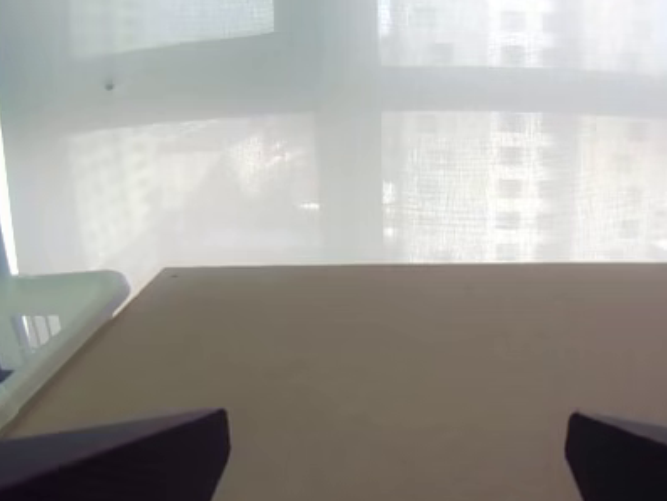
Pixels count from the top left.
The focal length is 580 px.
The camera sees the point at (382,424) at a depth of 29.7 cm.
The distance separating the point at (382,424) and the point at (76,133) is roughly 68.2 cm.
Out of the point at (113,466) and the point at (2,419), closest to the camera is the point at (113,466).
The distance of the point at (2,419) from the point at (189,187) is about 51.1 cm.
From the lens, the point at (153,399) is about 32.8 cm away.
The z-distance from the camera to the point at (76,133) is 78.0 cm.
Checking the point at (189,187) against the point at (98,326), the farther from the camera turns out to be the point at (189,187).
